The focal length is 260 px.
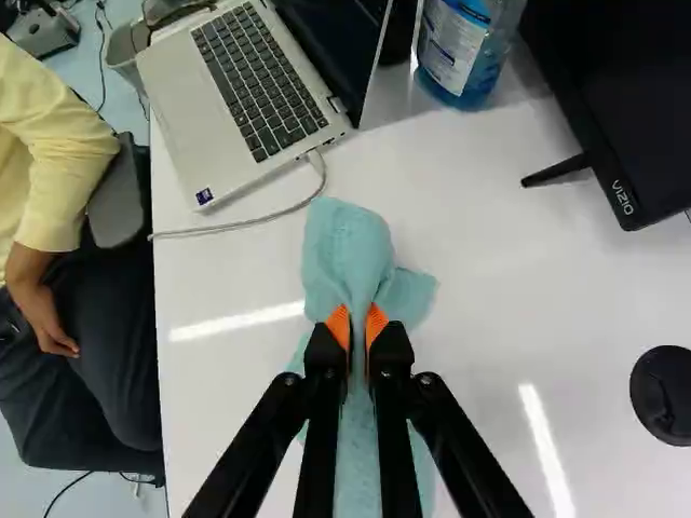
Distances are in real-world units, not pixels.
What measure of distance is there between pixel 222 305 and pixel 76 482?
1.510 metres

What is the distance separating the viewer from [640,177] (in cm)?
20.3

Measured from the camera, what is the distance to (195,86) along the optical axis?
0.352 m

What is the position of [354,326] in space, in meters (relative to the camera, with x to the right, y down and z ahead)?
(-0.001, 0.037, 0.165)

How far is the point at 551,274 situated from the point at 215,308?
35.8cm

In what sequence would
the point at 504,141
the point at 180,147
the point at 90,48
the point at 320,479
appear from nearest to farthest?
1. the point at 320,479
2. the point at 504,141
3. the point at 180,147
4. the point at 90,48

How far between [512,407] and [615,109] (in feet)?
0.901

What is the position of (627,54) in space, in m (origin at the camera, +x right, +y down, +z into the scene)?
(0.210, -0.165, 0.187)

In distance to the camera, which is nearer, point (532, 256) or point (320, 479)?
point (320, 479)

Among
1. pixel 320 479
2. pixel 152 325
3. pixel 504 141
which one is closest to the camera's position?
pixel 320 479

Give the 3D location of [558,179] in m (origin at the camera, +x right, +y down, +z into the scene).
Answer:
(0.227, -0.100, 0.287)

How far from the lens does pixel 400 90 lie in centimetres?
33.6

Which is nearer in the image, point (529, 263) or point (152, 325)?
point (529, 263)

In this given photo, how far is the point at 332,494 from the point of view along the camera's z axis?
8.1cm

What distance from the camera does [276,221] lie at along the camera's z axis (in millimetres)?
304

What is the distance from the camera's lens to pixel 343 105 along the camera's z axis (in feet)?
1.057

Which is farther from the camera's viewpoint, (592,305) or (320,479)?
(592,305)

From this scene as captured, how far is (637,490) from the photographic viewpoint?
0.213 m

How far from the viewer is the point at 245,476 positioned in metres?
0.086

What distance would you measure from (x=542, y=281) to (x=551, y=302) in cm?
2.3

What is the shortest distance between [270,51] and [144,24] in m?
0.263

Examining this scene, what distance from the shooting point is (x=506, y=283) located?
0.266 metres

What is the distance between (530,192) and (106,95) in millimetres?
2266
